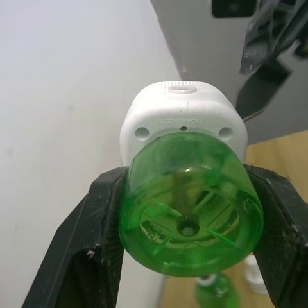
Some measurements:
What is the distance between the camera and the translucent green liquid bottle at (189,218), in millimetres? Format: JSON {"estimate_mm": 73}
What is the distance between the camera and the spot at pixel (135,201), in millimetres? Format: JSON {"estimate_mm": 70}
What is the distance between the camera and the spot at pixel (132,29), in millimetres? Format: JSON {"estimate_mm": 461}
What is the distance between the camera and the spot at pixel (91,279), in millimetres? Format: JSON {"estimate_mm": 62}
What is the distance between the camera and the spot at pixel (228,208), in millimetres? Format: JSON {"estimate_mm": 70}
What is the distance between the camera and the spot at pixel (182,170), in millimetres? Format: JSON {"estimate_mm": 67}
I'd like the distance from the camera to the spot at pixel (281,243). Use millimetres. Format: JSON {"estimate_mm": 64}
